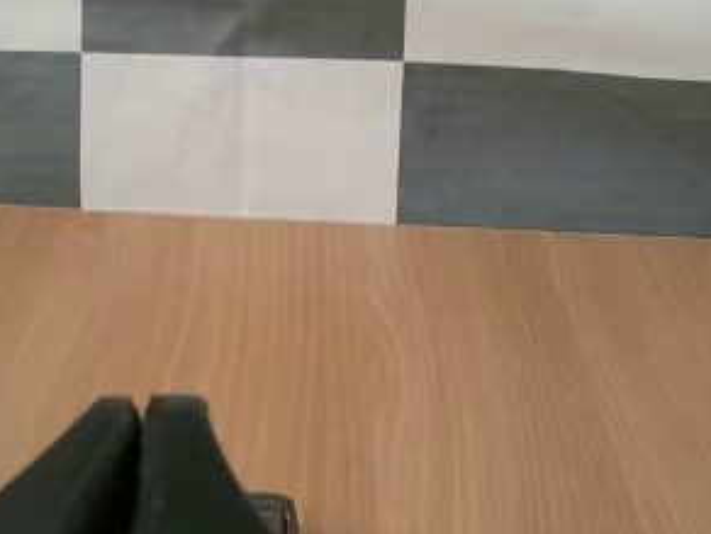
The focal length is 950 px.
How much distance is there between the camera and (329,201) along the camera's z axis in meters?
0.47

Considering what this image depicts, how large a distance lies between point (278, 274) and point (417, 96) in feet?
0.36

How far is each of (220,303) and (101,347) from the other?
5.5 centimetres

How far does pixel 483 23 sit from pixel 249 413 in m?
0.21

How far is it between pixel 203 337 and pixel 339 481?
9.2 cm

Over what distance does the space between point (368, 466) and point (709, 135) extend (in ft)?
0.78

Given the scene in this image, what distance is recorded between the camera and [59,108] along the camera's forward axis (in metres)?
0.45

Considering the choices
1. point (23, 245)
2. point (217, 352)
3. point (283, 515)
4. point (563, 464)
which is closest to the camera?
point (283, 515)

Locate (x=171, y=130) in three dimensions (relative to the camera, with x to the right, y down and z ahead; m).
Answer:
(-0.091, -0.067, 0.455)

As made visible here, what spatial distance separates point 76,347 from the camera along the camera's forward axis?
1.218 ft

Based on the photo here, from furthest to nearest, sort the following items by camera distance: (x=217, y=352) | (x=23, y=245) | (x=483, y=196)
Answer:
(x=483, y=196)
(x=23, y=245)
(x=217, y=352)

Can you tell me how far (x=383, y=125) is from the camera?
45.8 centimetres

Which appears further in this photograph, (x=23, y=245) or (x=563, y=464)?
(x=23, y=245)

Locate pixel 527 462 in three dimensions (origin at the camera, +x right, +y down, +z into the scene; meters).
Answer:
(0.058, 0.066, 0.339)

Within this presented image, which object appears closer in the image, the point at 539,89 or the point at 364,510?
the point at 364,510

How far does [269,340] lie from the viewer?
38.4 centimetres

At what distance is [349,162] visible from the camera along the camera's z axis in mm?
463

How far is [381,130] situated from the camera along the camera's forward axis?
458mm

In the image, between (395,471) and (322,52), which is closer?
(395,471)

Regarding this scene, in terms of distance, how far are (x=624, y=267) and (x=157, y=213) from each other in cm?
22.3

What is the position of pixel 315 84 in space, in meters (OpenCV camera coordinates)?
(-0.020, -0.088, 0.450)

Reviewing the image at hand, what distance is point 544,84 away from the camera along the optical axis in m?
0.44

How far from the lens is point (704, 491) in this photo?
1.096 ft
